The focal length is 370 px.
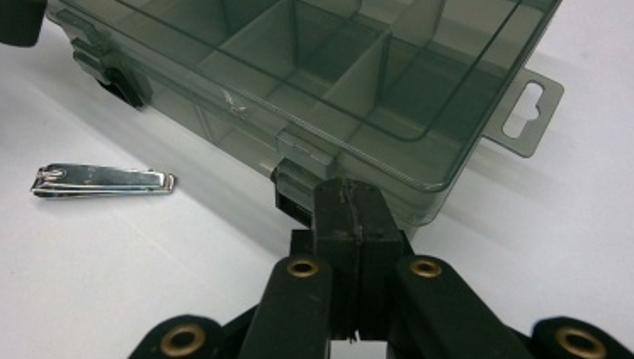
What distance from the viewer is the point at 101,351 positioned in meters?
0.12

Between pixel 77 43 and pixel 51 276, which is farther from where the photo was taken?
pixel 77 43

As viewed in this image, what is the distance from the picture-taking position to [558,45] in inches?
8.13

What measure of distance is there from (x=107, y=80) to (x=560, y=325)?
18.0 centimetres

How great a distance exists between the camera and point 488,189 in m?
0.16

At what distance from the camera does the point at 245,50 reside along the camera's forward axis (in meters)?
0.15

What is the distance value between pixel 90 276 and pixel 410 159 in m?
0.14

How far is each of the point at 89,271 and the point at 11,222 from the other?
0.04 metres

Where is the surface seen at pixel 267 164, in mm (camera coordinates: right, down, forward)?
(-19, -6, 145)

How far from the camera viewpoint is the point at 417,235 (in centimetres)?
14.5

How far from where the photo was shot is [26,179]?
0.16m

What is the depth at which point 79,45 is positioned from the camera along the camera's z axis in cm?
16.0

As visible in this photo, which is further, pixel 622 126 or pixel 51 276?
pixel 622 126

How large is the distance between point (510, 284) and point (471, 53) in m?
0.13

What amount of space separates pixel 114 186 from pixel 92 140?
3.9cm

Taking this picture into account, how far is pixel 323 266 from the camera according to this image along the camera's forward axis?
0.224 ft

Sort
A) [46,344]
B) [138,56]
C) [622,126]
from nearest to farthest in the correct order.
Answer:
[46,344] < [138,56] < [622,126]

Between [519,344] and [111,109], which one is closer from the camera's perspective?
[519,344]

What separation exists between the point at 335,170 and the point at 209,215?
6.8 cm

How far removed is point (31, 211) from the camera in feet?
0.50

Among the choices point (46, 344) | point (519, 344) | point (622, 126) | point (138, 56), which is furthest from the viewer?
point (622, 126)

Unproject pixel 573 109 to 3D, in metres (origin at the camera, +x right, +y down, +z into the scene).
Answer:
(0.124, -0.034, 0.180)

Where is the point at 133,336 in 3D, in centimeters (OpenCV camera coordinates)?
(-6.4, 5.4, 12.5)
